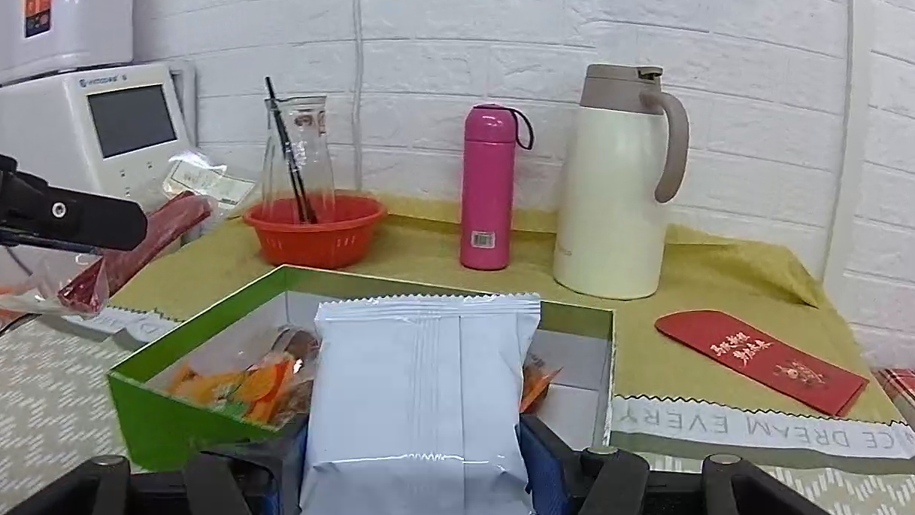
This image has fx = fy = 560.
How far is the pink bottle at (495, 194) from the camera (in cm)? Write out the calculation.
Physical span: about 19.9 cm
Edges: (492, 269), (500, 106)
Apparent span = sqrt((500 - 492)^2 + (269 - 106)^2) = 163 px
Depth = focal length * physical span / apparent span = 560 * 19.9 / 163 = 68.4 cm
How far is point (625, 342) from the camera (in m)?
0.505
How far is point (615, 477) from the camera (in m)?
0.084
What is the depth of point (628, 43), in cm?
61.7
